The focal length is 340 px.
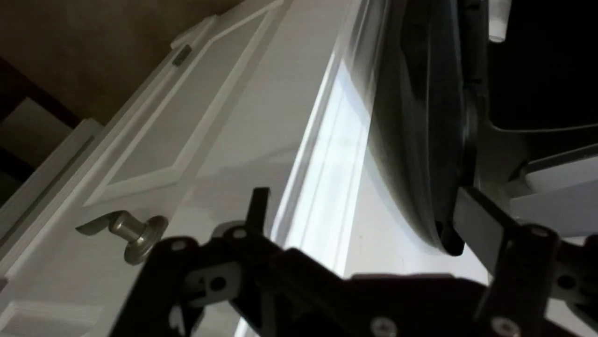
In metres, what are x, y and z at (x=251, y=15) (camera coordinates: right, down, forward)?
(-0.122, -0.380, 0.844)

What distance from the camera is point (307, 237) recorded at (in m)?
0.218

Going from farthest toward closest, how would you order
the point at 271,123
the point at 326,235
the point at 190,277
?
the point at 271,123, the point at 326,235, the point at 190,277

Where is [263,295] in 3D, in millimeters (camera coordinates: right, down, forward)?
(-11, 36, 97)

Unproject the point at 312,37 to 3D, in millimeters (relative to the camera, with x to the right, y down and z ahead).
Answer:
(13, -144, 373)

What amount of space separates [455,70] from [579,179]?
30.9 cm

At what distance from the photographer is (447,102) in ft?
1.731

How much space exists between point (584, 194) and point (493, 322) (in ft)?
2.265

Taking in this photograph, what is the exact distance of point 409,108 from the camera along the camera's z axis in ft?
0.948

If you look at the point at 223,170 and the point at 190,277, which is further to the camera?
the point at 223,170

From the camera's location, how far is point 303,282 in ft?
0.281

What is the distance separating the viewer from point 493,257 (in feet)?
0.432

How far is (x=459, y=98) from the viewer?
1.851 ft

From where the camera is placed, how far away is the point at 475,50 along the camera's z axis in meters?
0.498

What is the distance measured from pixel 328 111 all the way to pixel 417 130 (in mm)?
81

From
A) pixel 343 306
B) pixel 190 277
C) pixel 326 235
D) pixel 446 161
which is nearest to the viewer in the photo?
pixel 343 306

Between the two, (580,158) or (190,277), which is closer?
(190,277)

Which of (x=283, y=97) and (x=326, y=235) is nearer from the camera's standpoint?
(x=326, y=235)

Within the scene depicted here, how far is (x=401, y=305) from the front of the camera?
0.086m

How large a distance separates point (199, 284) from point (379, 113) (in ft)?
0.936

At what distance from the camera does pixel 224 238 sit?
11.3cm

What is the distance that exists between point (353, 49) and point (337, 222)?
0.186m

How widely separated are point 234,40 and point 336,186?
654 mm
